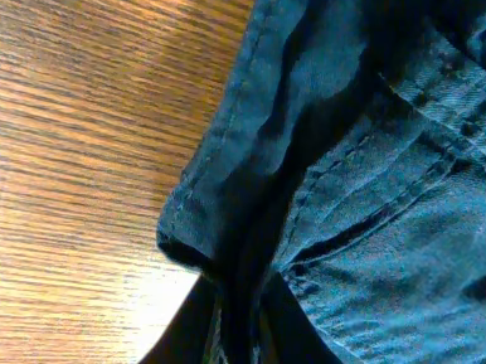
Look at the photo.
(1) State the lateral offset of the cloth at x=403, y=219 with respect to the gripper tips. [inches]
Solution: 1.5 inches right.
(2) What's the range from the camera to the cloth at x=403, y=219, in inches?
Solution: ~3.8 inches.
